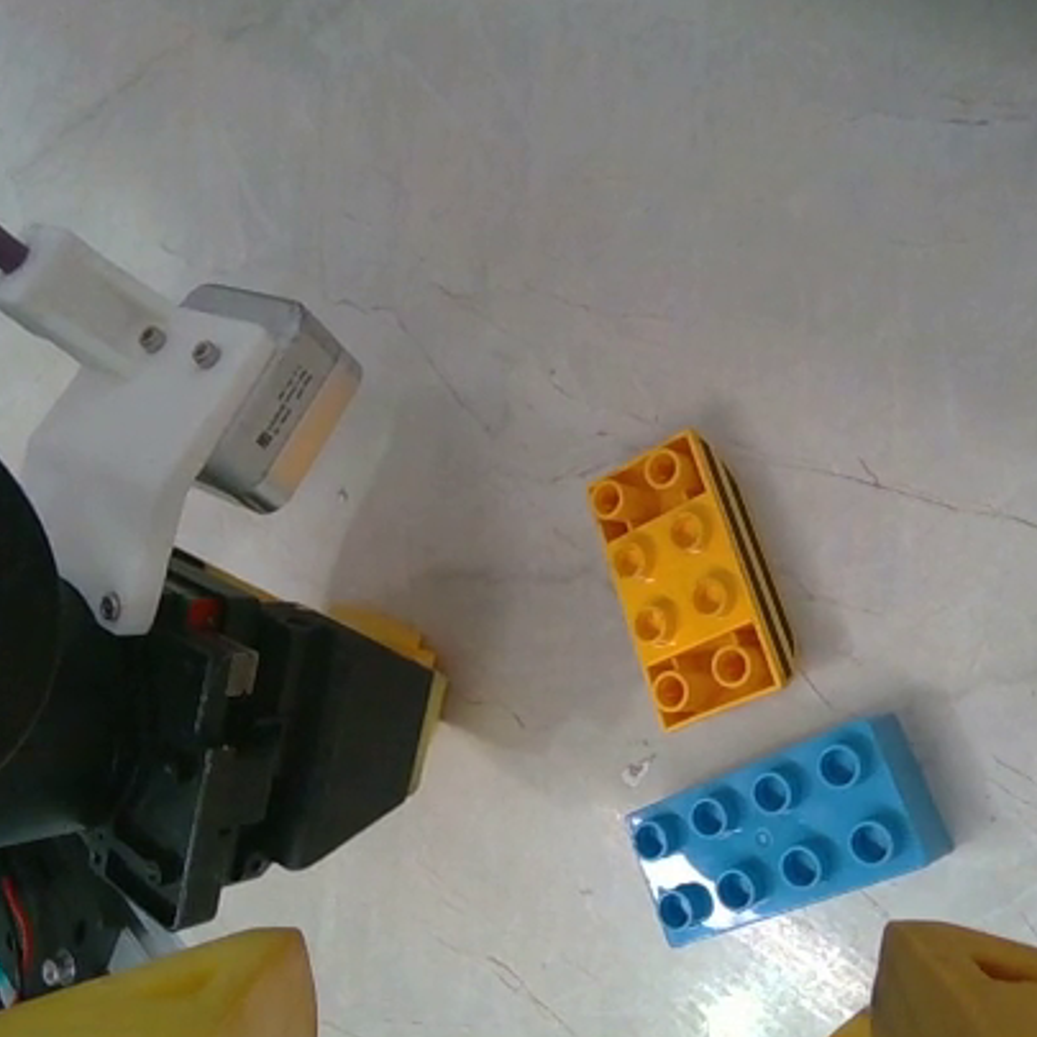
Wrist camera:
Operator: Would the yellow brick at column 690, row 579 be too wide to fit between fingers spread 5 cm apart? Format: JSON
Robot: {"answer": false}
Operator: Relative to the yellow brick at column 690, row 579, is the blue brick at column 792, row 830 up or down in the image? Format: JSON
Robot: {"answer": "down"}
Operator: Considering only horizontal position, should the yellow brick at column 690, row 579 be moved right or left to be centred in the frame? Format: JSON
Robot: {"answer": "left"}
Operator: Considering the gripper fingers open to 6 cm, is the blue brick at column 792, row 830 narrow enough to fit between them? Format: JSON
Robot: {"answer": true}
